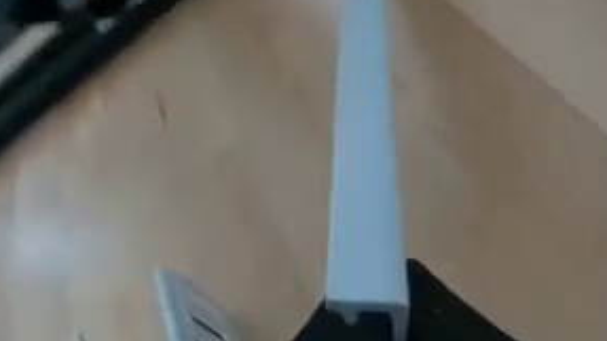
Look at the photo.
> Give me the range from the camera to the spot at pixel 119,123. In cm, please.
That's 46.3 cm.
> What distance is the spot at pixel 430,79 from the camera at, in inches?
Roughly 12.4 in from the viewpoint.
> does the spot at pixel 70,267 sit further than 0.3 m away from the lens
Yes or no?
Yes
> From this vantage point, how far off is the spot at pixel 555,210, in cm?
The camera is 23.9 cm from the spot at pixel 555,210.
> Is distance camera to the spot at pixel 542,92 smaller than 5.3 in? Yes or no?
No
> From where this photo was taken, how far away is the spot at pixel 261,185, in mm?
342 mm, roughly.
